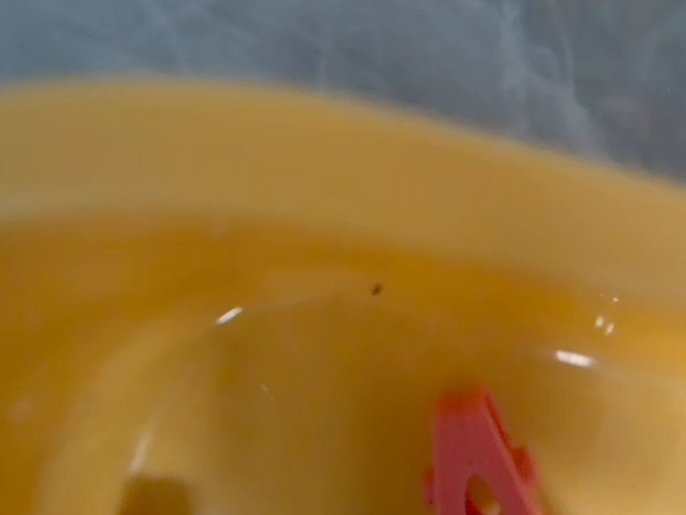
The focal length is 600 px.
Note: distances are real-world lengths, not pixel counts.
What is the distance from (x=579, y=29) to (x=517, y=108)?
1.5 cm

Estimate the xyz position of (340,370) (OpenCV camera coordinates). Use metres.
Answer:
(0.000, 0.016, 0.093)

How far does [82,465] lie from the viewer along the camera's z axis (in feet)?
0.317

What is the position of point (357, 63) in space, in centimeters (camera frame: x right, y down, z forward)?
(0.3, -2.7, 9.6)

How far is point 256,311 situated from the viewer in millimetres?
93

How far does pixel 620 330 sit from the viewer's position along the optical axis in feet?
0.287

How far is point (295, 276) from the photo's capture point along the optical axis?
92 mm

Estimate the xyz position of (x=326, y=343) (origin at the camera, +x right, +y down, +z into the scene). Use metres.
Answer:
(-0.002, 0.012, 0.093)

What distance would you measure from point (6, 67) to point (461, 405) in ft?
0.262

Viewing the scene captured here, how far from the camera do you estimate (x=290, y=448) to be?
0.311 feet

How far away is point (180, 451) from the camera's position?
9.6cm

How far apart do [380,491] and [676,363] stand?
0.167 feet

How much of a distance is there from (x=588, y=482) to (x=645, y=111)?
5.8 centimetres

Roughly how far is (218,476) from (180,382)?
0.015 metres

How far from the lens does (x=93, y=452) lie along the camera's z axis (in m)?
0.096

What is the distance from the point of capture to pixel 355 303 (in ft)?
0.302

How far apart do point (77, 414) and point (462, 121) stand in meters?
0.070

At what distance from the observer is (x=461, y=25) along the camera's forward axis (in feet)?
0.310
